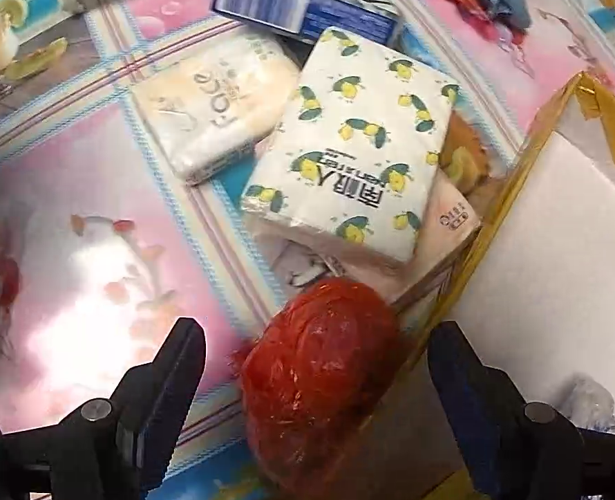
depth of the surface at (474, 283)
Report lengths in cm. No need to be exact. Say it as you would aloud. seventeen centimetres
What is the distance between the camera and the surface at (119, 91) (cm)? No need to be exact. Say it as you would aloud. seventeen centimetres
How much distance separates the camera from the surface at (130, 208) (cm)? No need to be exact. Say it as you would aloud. sixteen centimetres
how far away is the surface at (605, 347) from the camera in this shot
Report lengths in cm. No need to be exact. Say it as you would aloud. seventeen centimetres
